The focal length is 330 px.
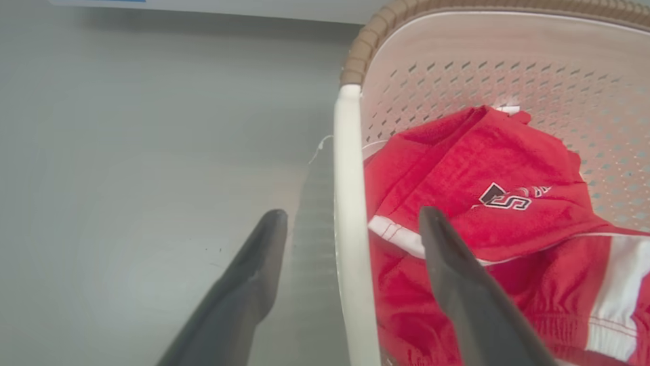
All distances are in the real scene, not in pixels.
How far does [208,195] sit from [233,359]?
0.946 ft

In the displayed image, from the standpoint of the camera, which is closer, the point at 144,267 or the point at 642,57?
the point at 642,57

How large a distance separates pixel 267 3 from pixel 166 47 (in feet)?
0.432

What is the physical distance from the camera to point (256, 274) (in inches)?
3.34

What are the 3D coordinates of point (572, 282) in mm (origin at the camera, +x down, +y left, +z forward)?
(64, -158, 192)

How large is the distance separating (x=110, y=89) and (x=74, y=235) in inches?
5.78

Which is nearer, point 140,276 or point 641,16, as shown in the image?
point 641,16

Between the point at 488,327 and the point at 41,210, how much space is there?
15.39 inches

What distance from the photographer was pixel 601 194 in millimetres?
296

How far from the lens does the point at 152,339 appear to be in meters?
0.305

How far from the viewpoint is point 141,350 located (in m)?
0.303

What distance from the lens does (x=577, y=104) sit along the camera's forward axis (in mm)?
271

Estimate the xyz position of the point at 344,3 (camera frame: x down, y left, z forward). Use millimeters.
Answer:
(-160, -18, 300)

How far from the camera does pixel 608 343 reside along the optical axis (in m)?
0.161

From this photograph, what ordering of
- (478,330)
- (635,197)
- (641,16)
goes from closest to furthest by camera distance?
1. (478,330)
2. (641,16)
3. (635,197)

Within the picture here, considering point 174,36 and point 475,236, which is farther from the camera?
point 174,36

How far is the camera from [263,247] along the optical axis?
0.308 feet

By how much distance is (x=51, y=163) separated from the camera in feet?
1.087

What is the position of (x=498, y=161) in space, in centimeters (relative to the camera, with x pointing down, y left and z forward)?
(-1.6, -13.3, 24.2)

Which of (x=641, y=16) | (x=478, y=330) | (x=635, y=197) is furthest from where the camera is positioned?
(x=635, y=197)

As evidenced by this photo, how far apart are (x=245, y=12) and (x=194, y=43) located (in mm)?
84

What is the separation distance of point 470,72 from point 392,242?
138 millimetres

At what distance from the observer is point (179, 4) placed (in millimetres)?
314
